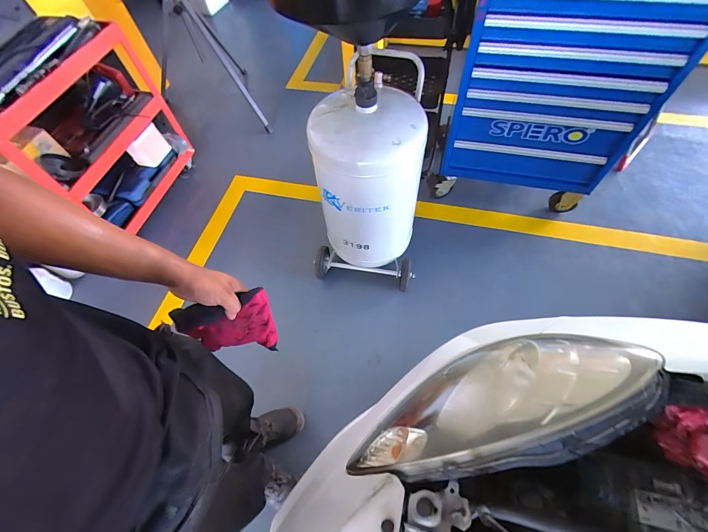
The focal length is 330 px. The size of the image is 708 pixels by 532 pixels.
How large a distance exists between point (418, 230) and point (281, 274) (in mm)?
698

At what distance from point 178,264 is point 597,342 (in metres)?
0.657

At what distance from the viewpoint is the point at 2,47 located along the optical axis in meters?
1.224

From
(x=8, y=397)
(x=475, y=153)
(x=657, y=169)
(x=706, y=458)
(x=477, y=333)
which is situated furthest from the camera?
(x=657, y=169)

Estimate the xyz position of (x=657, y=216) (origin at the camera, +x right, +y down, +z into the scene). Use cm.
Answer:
(139.8, -22.6, 150.2)

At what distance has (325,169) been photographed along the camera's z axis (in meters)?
1.029

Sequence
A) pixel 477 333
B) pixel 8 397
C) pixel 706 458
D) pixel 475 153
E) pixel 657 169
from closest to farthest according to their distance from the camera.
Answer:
pixel 8 397 < pixel 706 458 < pixel 477 333 < pixel 475 153 < pixel 657 169

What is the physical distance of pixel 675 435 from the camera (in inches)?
18.37

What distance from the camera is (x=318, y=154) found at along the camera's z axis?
3.342 ft

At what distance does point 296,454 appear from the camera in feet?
3.800

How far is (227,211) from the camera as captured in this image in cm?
181.2

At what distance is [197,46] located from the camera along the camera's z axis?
1898mm

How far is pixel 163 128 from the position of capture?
1697mm

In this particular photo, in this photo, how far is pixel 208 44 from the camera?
1897 millimetres

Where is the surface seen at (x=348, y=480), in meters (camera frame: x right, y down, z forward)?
(-0.011, 0.454, 0.691)

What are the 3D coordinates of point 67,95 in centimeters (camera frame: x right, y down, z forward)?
(-124.0, -73.9, 141.1)

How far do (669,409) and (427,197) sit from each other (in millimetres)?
1274

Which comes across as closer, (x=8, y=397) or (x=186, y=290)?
(x=8, y=397)

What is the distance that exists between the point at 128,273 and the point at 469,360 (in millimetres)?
572

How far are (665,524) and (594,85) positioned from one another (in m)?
1.129

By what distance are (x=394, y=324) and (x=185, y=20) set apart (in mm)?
2013

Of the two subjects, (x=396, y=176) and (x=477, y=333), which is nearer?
(x=477, y=333)

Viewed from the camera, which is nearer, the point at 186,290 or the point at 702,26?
the point at 186,290
